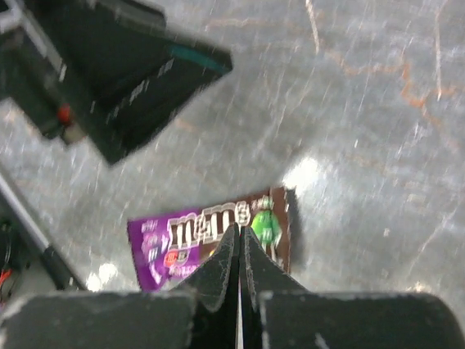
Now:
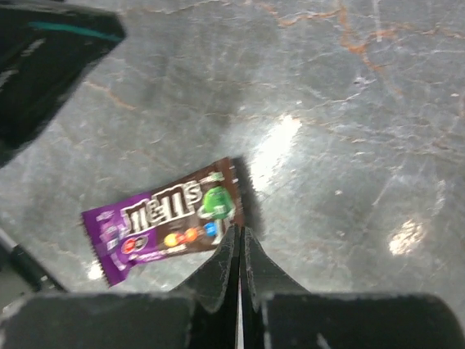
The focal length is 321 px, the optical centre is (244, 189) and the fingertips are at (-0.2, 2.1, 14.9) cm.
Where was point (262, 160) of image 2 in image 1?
[313, 192]
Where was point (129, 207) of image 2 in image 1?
[175, 221]
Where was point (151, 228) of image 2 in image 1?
[194, 243]
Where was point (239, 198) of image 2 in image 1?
[288, 227]
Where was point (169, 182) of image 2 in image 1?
[218, 202]
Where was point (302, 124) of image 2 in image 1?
[357, 163]
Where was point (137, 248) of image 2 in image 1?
[178, 262]
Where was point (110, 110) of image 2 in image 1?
[170, 128]
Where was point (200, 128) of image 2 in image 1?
[256, 155]
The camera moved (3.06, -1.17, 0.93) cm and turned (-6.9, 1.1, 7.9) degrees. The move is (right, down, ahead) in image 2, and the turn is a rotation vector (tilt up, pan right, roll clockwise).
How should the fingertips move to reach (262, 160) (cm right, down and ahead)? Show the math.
Match in image 1: (313, 192)
Lens distortion: small
With the camera's turn undone = (313, 192) rotated by (6.9, -1.1, -7.9) degrees = (304, 144)
Shift in x = 304 − 262 = 42 px
Pixels from centre = 304 − 244 = 60 px
Depth = (focal length × move right − pixels from centre × move ahead) ÷ shift = (321 × 3.06 − 60 × 0.93) ÷ 42 = (982.26 − 55.8) ÷ 42 = 926.46 ÷ 42 = 22.1 cm
Right of the camera = (x − centre x) × depth ÷ focal length = (262 − 244) × 22.1 ÷ 321 = 1.2 cm
Down from the camera = (y − centre y) × depth ÷ focal length = (160 − 189) × 22.1 ÷ 321 = -2.0 cm
From the fingertips = (right, down, depth) − fingertips = (1.2, -2.0, 22.1) − (-0.2, 2.1, 14.9) = (1.4, -4.1, 7.2) cm
Between the fingers? no
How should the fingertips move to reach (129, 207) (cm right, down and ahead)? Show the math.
Match in image 1: (175, 221)
Lens distortion: small
With the camera's turn undone = (175, 221) rotated by (6.9, -1.1, -7.9) degrees = (171, 192)
Shift in x = 171 − 129 = 42 px
Pixels from centre = 171 − 244 = -73 px
Depth = (focal length × move right − pixels from centre × move ahead) ÷ shift = (321 × 3.06 − (-73) × 0.93) ÷ 42 = (982.26 − (-67.89)) ÷ 42 = 1050.15 ÷ 42 = 25.0 cm
Right of the camera = (x − centre x) × depth ÷ focal length = (129 − 244) × 25.0 ÷ 321 = -9.0 cm
Down from the camera = (y − centre y) × depth ÷ focal length = (207 − 189) × 25.0 ÷ 321 = 1.4 cm
From the fingertips = (right, down, depth) − fingertips = (-9.0, 1.4, 25.0) − (-0.2, 2.1, 14.9) = (-8.8, -0.7, 10.1) cm
Between the fingers? no
